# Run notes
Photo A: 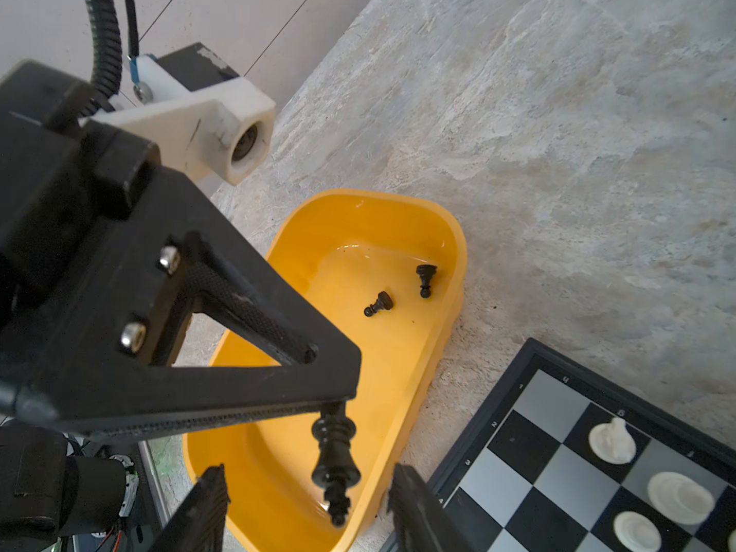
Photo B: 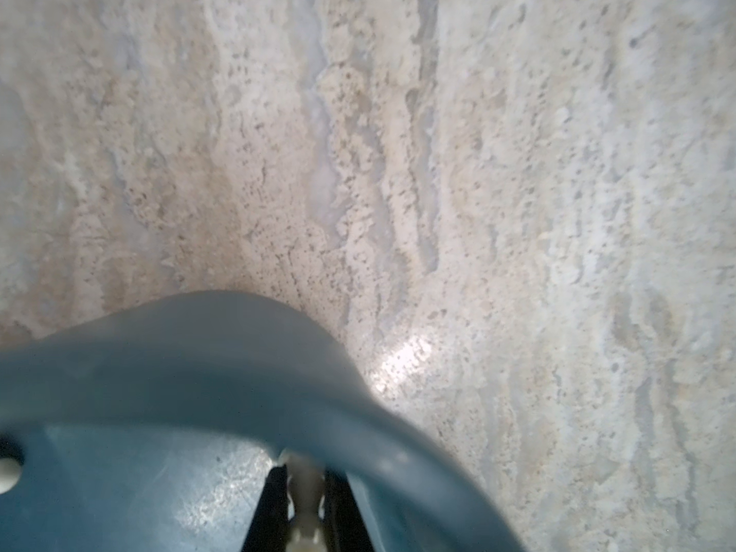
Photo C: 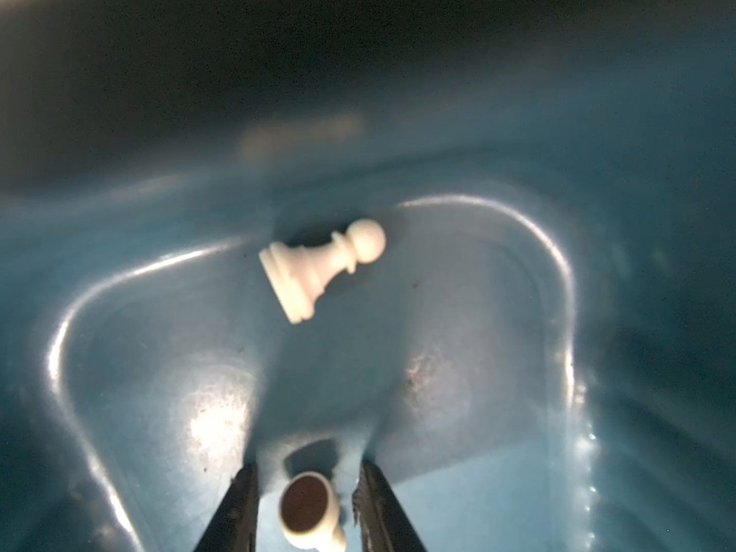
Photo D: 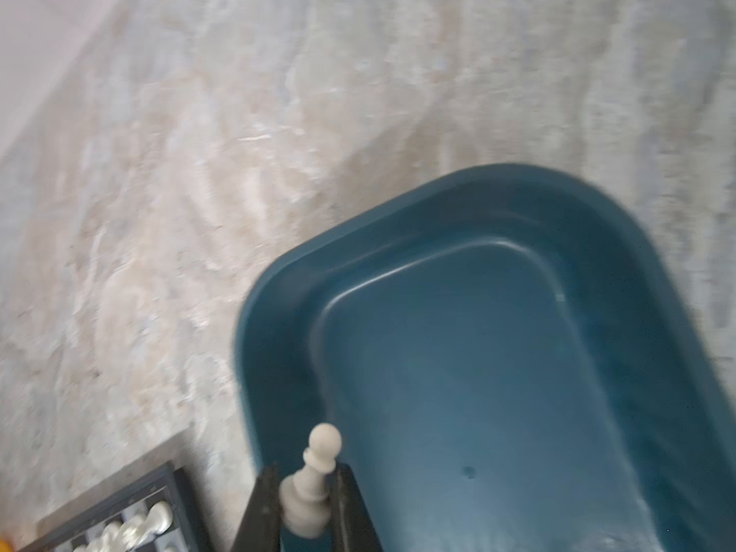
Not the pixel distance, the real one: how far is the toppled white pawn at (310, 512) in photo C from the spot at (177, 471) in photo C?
41 millimeters
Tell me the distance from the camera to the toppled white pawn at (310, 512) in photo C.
91 millimeters
